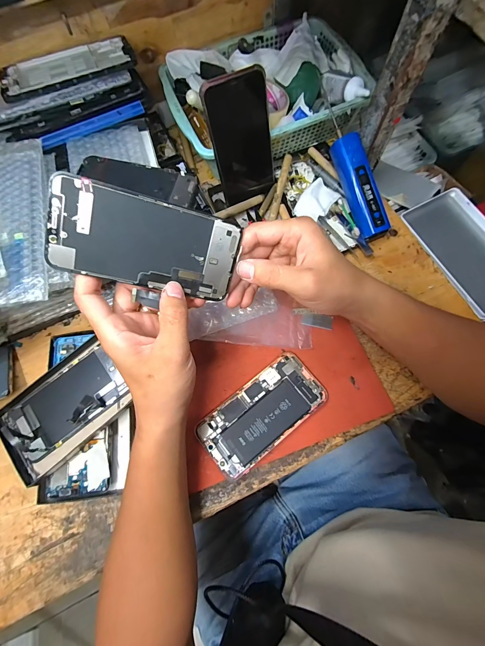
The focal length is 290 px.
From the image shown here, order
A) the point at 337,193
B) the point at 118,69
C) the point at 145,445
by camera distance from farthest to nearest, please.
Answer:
1. the point at 337,193
2. the point at 118,69
3. the point at 145,445

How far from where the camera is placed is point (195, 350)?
0.361 metres

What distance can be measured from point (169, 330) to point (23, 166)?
0.254 m

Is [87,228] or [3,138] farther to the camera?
[3,138]

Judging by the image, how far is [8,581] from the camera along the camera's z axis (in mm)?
296

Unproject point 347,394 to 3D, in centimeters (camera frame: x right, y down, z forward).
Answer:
(12.3, 8.3, 33.9)

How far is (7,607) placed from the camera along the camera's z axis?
11.36 inches

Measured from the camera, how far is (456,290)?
1.225 feet

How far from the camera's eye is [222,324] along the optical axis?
35.9 centimetres

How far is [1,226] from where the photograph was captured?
0.285 meters

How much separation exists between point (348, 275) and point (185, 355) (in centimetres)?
15.4

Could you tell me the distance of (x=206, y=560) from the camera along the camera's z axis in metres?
0.427

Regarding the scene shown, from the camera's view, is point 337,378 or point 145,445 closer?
point 145,445

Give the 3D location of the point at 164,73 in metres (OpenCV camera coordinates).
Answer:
(-0.108, -0.348, 0.404)

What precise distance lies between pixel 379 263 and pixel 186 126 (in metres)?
0.314

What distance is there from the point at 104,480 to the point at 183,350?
0.631ft

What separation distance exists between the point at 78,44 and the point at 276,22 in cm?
27.6

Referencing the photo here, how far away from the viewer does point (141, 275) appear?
24.1 cm

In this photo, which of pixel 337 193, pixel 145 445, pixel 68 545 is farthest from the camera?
pixel 337 193

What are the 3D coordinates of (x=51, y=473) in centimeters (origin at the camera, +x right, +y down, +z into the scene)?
(-20.3, 16.1, 30.9)

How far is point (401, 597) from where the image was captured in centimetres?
26.3

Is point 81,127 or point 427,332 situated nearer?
point 427,332

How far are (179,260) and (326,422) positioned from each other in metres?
0.241
